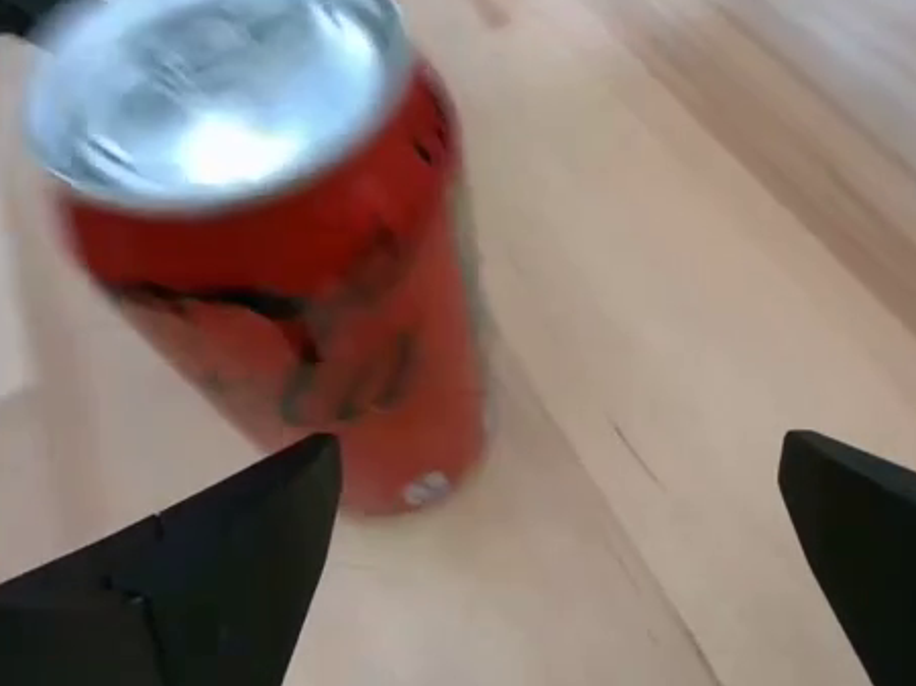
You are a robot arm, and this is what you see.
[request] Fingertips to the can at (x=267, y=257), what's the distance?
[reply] 56 millimetres
